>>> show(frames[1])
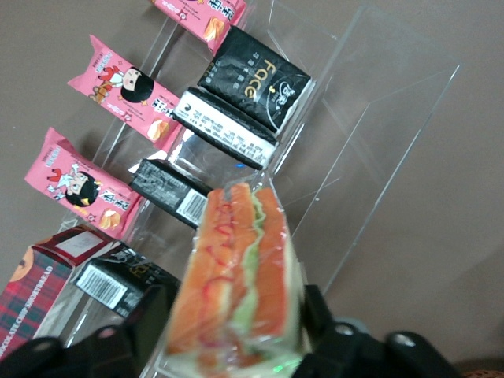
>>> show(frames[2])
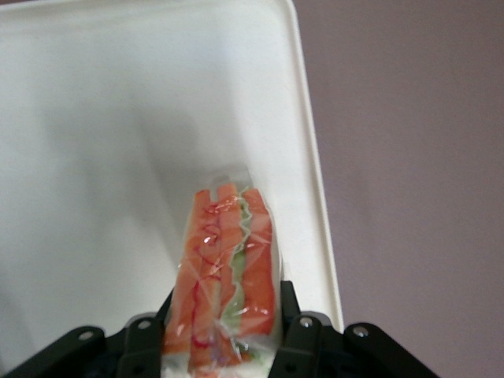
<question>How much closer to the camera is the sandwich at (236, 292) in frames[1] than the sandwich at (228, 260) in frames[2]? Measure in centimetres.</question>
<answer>2.1 centimeters</answer>
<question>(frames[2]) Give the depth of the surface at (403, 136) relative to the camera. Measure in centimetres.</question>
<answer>22.4 centimeters</answer>
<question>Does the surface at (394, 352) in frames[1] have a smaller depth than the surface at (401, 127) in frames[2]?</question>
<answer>yes</answer>
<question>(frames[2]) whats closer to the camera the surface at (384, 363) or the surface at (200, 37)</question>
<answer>the surface at (384, 363)</answer>
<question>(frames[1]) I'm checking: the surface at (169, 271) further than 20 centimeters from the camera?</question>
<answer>yes</answer>
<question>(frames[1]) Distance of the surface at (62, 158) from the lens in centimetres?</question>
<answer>28.6 centimeters</answer>
